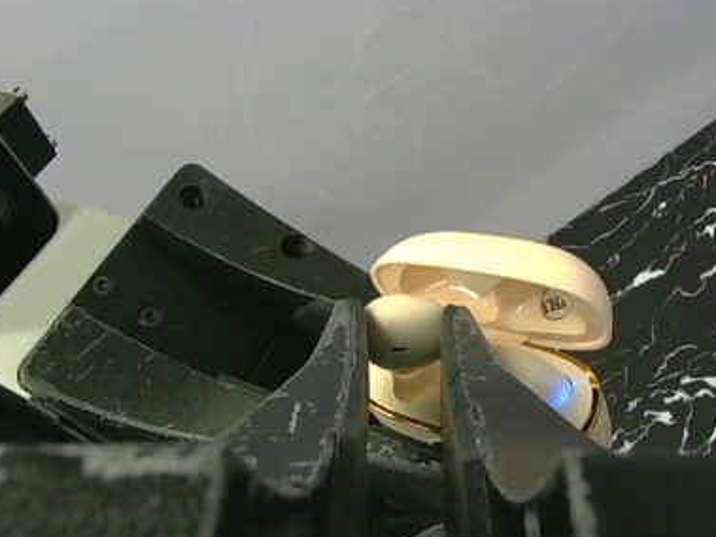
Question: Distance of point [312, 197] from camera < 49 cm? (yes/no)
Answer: no

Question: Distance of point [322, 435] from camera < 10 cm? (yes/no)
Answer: yes

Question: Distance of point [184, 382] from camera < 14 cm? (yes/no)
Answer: no

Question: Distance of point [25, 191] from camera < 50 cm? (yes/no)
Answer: yes

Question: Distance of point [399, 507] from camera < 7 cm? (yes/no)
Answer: no

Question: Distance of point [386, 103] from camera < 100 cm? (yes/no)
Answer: yes

